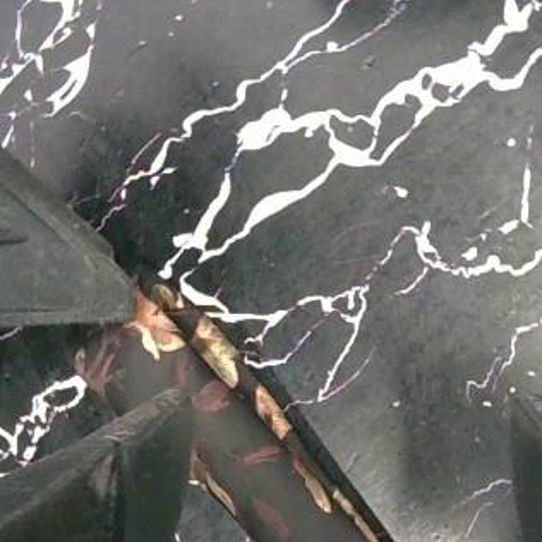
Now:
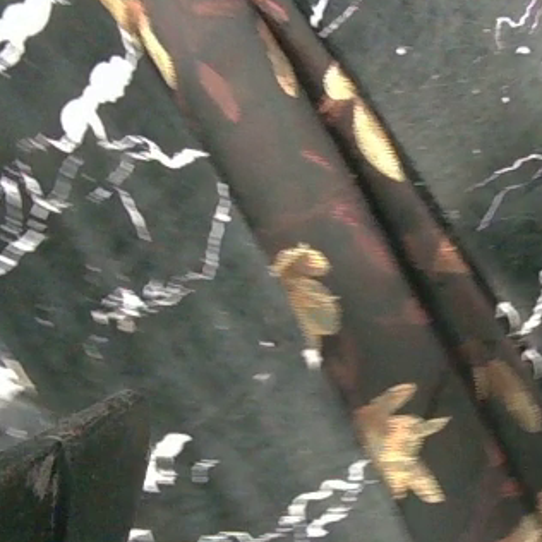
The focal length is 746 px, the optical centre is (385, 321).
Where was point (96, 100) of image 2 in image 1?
hidden
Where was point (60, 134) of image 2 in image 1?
hidden
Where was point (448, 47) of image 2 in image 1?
[429, 402]
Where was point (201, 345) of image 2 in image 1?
out of view
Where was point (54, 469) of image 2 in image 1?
on the gripper
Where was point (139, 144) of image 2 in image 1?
hidden
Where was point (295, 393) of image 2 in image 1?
out of view
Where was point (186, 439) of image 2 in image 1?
out of view
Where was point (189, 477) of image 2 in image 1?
out of view
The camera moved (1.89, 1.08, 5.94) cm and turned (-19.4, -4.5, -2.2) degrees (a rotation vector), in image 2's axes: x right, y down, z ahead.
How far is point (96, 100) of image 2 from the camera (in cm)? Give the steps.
In image 1: hidden, so can't triangulate
Estimated depth ≈ 21.3 cm
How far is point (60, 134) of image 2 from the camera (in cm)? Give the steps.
In image 1: hidden, so can't triangulate
Estimated depth ≈ 22.0 cm
